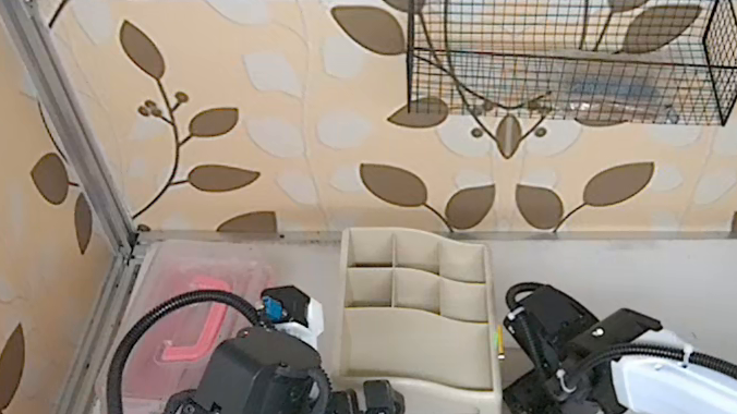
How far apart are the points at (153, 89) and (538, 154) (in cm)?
53.5
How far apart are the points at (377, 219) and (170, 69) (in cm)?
36.1
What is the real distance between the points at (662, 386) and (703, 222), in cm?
68.3
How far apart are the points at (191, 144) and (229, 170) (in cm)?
6.3
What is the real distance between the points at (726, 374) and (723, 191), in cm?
67.3
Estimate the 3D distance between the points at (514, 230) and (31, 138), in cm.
69.4
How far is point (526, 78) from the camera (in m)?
0.949
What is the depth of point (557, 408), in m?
0.794
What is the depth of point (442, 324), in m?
0.803
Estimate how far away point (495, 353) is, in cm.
77.9
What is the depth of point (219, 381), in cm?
48.6
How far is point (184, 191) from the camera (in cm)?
121.0
